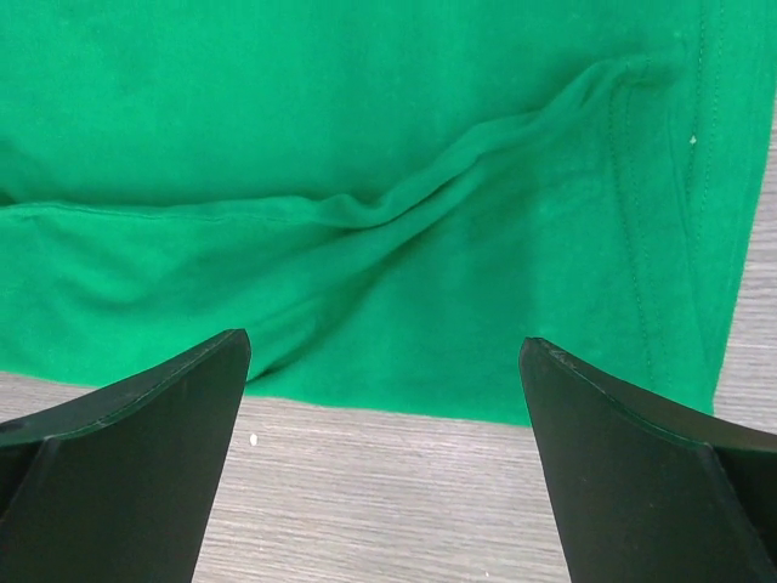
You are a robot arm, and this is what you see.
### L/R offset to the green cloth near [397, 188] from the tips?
Right 0.6 centimetres.

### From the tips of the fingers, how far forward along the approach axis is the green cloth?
8.7 centimetres.

